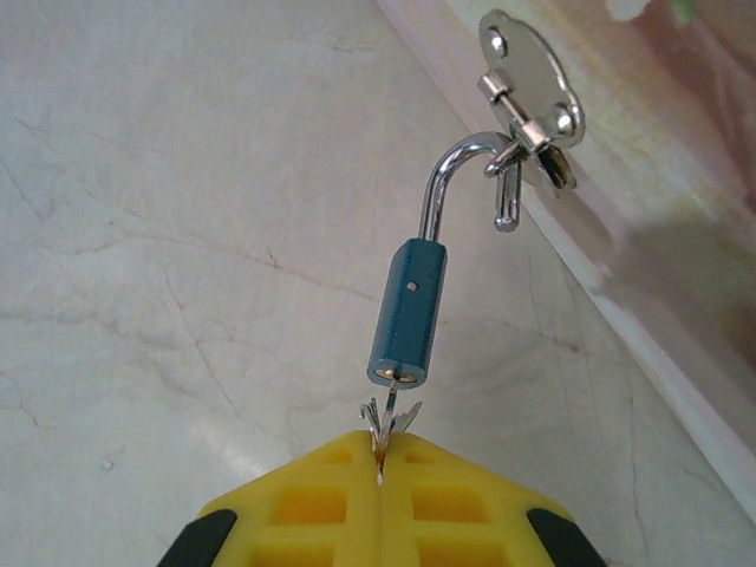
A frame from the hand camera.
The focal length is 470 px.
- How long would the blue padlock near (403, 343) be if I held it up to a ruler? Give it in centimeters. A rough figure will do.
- 3 centimeters
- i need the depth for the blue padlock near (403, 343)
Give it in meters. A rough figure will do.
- 0.08 meters
